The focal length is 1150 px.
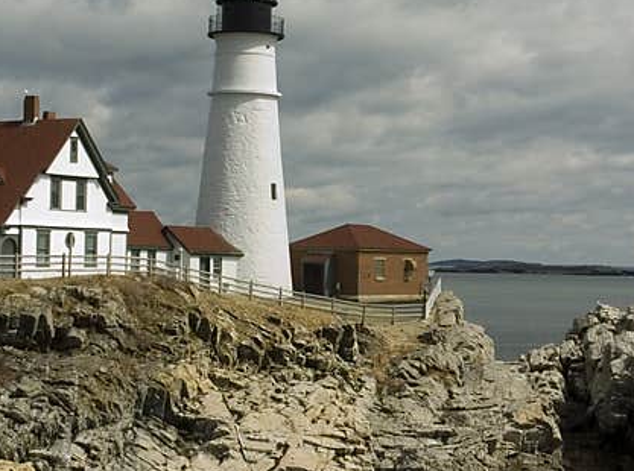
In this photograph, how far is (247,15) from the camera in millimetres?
38453

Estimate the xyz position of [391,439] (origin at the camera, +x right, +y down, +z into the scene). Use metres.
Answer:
(1.79, 4.90, 27.45)

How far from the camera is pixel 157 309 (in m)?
30.1

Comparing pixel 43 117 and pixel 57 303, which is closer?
pixel 57 303

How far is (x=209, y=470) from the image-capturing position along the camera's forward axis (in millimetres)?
24508

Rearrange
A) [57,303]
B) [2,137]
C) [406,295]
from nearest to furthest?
[57,303], [2,137], [406,295]

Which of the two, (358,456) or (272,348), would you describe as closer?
(358,456)

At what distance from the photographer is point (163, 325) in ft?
96.9

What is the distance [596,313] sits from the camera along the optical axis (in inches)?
1683

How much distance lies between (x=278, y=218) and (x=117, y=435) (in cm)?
1597

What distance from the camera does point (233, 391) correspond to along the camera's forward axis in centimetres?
2827

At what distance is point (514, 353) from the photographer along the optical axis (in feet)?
206

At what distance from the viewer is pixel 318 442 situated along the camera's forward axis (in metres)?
26.2

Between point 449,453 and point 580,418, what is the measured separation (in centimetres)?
896

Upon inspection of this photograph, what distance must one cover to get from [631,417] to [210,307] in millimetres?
12179

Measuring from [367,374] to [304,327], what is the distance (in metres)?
2.28

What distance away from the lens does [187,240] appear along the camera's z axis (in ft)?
123

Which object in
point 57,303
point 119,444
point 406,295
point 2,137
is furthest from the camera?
point 406,295

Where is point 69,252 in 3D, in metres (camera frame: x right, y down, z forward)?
(-7.16, 0.52, 33.95)

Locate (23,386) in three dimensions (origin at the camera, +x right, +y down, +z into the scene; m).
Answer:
(-6.16, 3.19, 24.64)

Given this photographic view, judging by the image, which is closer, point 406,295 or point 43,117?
point 43,117

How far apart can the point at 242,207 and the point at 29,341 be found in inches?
505

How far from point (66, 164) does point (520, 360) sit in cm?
1681
